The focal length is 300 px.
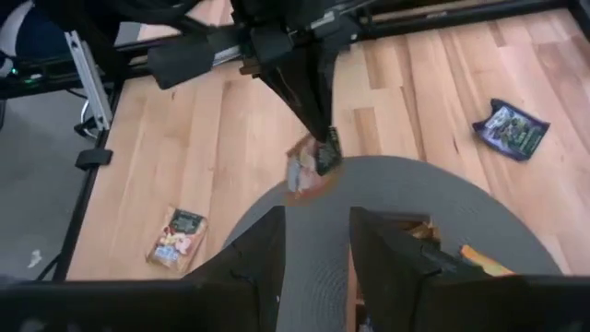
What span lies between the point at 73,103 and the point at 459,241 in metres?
2.140

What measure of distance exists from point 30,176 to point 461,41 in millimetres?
2021

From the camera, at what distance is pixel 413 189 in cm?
35.6

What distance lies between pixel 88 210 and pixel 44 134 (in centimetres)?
172.7

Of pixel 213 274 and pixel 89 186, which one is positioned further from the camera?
pixel 89 186

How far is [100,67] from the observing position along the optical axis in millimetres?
511

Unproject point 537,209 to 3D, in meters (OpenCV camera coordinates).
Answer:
(0.269, 0.045, 0.324)

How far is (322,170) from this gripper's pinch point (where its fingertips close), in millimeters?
111

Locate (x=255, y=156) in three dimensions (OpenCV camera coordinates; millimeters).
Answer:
(-51, -17, 421)

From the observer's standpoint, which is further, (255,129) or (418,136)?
(255,129)

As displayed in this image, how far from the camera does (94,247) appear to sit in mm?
404

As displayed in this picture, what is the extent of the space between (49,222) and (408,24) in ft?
2.080

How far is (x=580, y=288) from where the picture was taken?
3.6cm

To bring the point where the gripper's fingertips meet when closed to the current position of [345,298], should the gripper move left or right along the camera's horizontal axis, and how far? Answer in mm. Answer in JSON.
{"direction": "right", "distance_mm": 46}

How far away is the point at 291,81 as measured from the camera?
0.197 meters

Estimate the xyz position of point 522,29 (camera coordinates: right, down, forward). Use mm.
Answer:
(336, -203, 432)

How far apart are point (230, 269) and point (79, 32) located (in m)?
0.554

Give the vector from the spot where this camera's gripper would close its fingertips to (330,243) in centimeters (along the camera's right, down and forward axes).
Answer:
(3.4, 6.8, 23.8)

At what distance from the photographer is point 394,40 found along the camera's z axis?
0.468 metres

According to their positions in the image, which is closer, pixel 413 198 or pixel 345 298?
pixel 345 298

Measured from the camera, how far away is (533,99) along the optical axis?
1.251 ft

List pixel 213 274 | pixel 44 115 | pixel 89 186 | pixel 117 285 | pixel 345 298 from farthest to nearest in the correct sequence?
pixel 44 115 > pixel 89 186 > pixel 345 298 > pixel 213 274 > pixel 117 285

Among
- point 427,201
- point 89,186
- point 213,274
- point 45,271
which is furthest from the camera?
point 89,186

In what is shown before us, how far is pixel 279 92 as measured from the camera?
0.216 m

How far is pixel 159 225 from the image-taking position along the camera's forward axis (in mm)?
400

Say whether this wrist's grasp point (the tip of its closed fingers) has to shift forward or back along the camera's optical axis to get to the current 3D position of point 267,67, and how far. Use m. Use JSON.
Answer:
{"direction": "forward", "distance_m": 0.069}

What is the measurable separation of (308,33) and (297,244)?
240 millimetres
